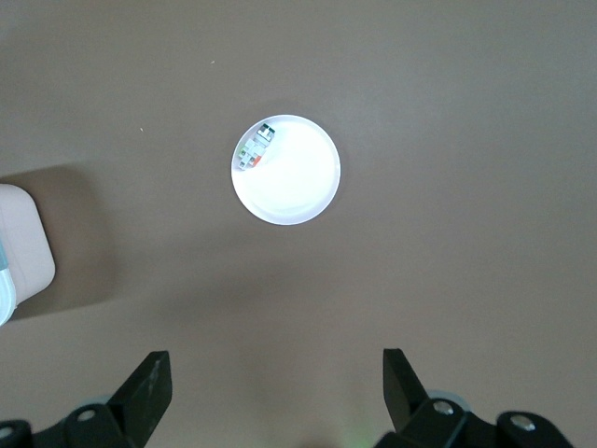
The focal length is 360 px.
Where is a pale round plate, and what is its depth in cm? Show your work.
Location: (293, 182)
Edge pixels: (231, 169), (340, 169)
Apparent size = 340 - 231 = 109 px
Real size ≈ 18.3 cm
Distance = focal length × real size / apparent size = 360 × 18.3 / 109 = 60.4 cm
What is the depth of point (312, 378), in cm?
68.6
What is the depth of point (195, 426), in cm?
70.5
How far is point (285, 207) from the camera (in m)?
0.632
